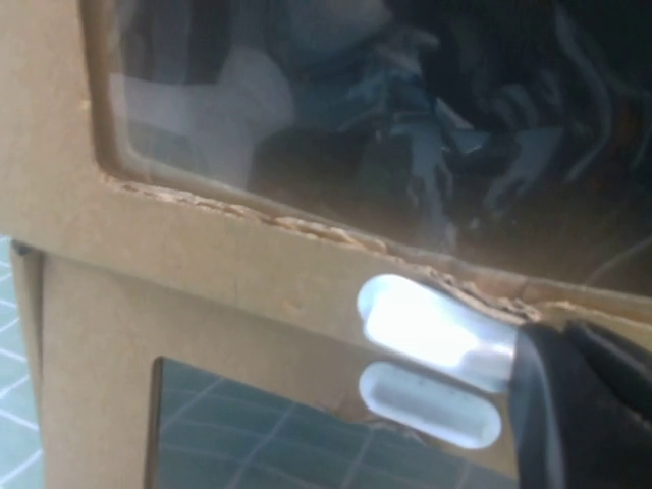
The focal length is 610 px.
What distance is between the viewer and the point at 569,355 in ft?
0.295

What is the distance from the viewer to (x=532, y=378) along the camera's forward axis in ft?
0.326

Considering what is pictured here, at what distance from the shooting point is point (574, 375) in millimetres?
81

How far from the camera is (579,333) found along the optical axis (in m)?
0.104

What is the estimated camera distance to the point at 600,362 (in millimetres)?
90

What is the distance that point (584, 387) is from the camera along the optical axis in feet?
0.246

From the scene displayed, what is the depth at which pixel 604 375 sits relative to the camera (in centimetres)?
8.5
